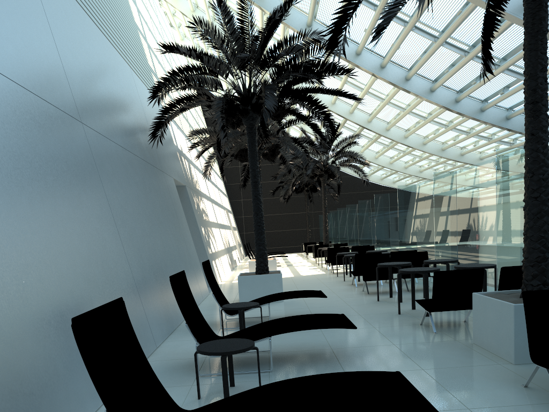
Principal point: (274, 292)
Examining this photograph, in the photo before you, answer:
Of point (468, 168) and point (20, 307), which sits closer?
point (20, 307)

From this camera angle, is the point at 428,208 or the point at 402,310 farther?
the point at 428,208

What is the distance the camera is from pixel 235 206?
115 ft

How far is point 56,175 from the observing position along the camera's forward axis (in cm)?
502

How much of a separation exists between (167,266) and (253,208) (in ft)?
9.66

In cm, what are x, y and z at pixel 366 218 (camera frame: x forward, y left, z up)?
(1879, -372, 299)

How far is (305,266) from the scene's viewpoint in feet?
69.3

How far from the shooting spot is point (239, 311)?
6753mm

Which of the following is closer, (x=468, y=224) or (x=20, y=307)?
(x=20, y=307)

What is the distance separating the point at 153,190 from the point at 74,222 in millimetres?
4700

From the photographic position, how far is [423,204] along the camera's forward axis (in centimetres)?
1249

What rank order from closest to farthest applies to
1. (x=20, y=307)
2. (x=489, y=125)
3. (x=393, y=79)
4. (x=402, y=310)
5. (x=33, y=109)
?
(x=20, y=307) → (x=33, y=109) → (x=402, y=310) → (x=393, y=79) → (x=489, y=125)

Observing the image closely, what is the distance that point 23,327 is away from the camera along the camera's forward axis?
11.8 ft

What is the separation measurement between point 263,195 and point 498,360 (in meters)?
31.2

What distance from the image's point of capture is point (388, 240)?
52.8ft

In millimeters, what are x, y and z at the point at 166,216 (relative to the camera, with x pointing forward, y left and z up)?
(10201, 2358, 1670)

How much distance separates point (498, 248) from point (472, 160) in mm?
16995

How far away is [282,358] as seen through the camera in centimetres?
579

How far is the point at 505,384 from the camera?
436 cm

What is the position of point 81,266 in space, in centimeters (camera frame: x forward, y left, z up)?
(499, 206, 28)

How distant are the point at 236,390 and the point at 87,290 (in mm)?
1906

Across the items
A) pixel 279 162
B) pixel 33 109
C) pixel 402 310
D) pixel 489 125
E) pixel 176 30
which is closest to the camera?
pixel 33 109

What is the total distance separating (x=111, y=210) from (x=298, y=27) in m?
12.7
